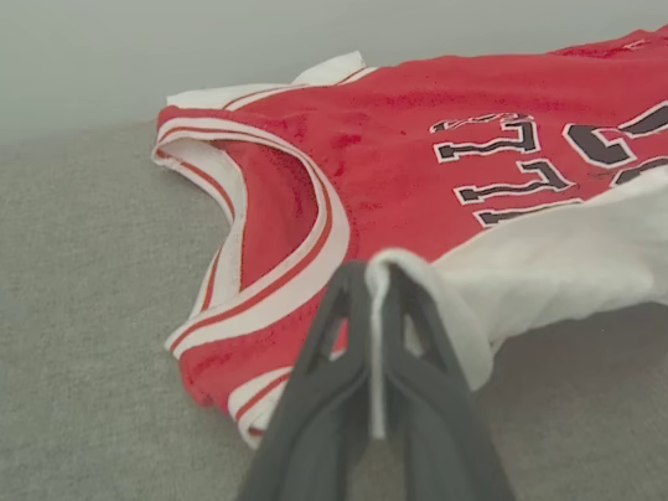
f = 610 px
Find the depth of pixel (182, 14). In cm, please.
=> 53.2 centimetres.
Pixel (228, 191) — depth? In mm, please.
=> 329 millimetres.
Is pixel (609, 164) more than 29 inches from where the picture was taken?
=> No.
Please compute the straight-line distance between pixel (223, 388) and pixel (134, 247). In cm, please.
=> 10.7 centimetres.
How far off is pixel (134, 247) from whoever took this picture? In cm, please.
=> 30.7 centimetres.
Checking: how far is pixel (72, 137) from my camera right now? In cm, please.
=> 41.1 centimetres.
